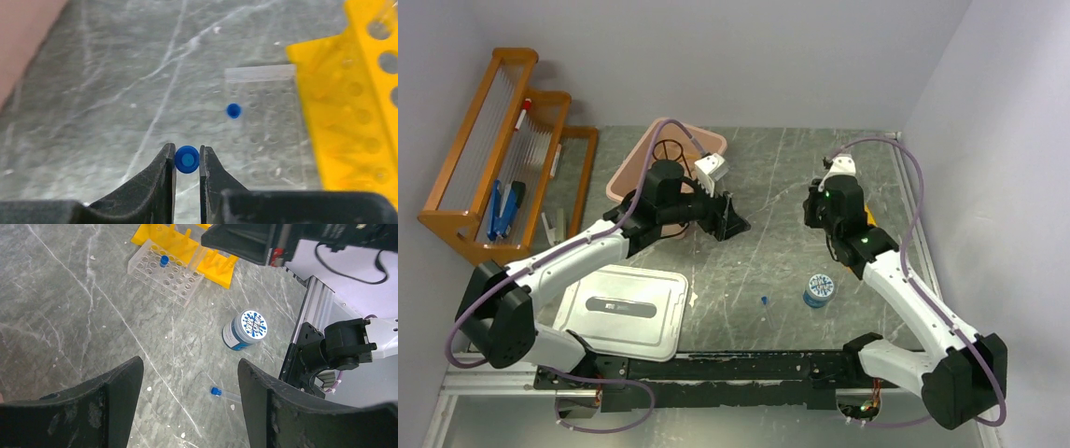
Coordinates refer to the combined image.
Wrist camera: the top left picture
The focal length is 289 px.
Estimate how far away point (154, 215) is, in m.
0.075
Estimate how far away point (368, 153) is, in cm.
30.0
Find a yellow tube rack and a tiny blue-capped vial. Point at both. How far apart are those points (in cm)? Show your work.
Yellow tube rack: pixel (393, 125), depth ~ 22.9 cm
Tiny blue-capped vial: pixel (186, 159), depth ~ 15.3 cm
Gap in the image plane ~ 16.2 cm
Depth gap = 22.9 - 15.3 = 7.6 cm
Distance = sqrt(gap in the image plane**2 + depth gap**2) = sqrt(16.2**2 + 7.6**2) = 17.9 cm
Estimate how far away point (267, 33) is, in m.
0.354
